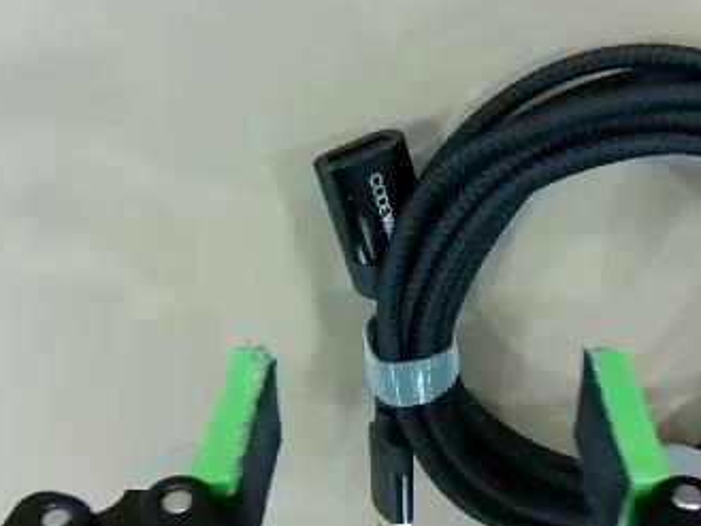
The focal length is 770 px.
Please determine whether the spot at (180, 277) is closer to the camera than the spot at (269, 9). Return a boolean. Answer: False
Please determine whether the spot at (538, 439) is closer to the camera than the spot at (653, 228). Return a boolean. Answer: False
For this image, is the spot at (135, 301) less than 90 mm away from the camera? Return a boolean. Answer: False
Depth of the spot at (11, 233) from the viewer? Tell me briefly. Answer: About 177 mm.
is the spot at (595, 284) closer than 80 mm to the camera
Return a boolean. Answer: False
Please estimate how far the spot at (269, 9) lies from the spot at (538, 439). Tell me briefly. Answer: Approximately 120 mm.
